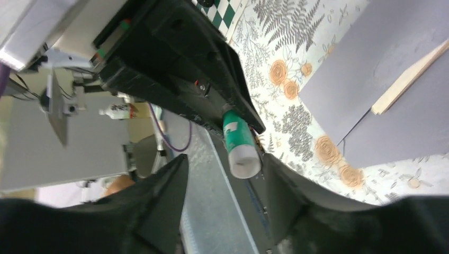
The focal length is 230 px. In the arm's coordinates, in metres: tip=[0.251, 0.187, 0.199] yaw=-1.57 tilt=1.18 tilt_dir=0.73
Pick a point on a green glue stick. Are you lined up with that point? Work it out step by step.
Green glue stick: at (240, 145)
Going straight down, the gripper lands at: (232, 156)
Offset right in the image ≈ 0.002 m
Offset up in the image ≈ 0.007 m
Image right, in the arm's axes = (cos(yaw), sin(yaw)) = (cos(-1.57), sin(-1.57)) = (0.001, -1.000)
Image up, in the arm's axes = (-sin(yaw), cos(yaw)) = (1.000, 0.001)
Move = offset right * image right + offset up * image up = 0.002 * (0.001, -1.000) + 0.007 * (1.000, 0.001) = (0.007, -0.002) m
Target = tip + move = (0.251, 0.187) + (0.007, -0.002) = (0.258, 0.185) m
Distance to move = sqrt(0.007^2 + (-0.002)^2) = 0.007 m
Lined up (within 0.02 m)? 0.007 < 0.02, so yes
